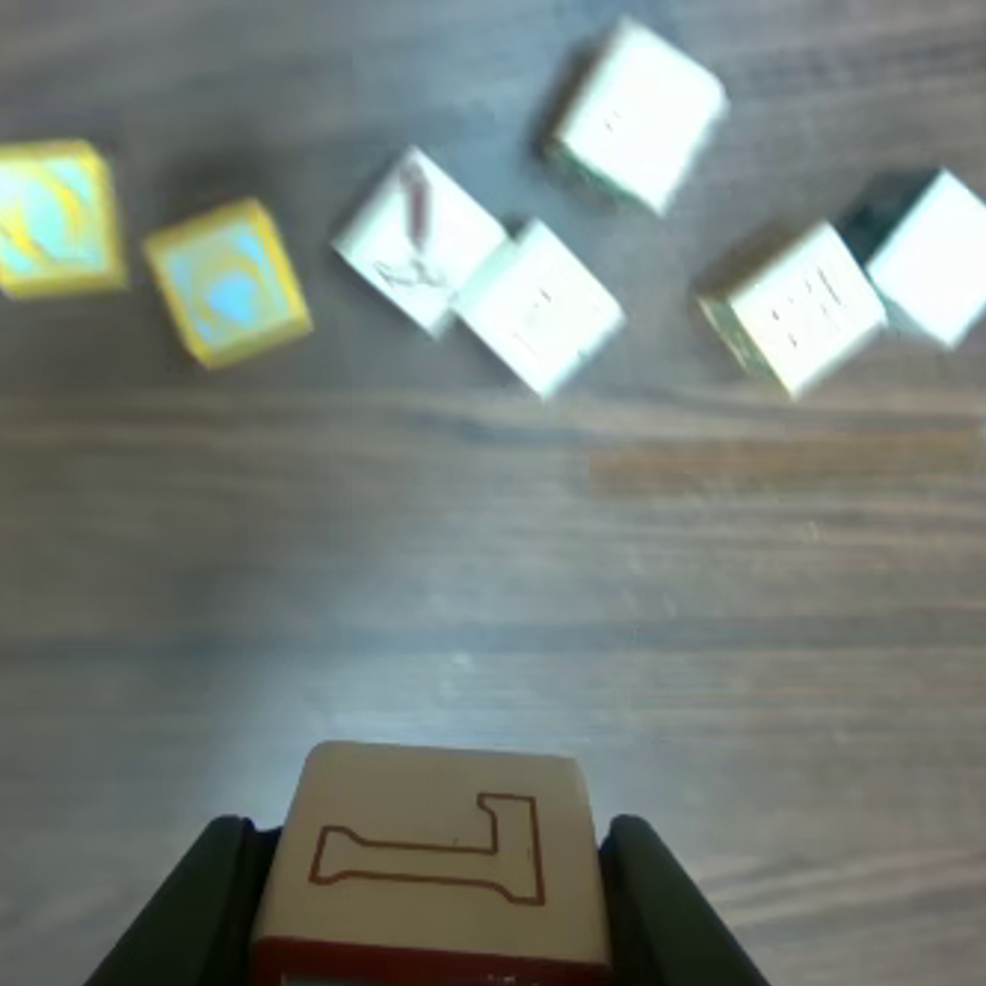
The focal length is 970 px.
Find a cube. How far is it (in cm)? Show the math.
Position in the image: (217, 262)
Opposite edges: (202, 218), (256, 353)
Apparent size = √((256 - 202)² + (353 - 218)²) = 145 px
Physical size ≈ 3.3 cm
Depth = focal length · physical size / apparent size = 970 · 3.3 / 145 = 22.1 cm
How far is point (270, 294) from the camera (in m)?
0.23
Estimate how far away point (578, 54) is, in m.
0.24
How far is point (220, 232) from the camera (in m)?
0.22
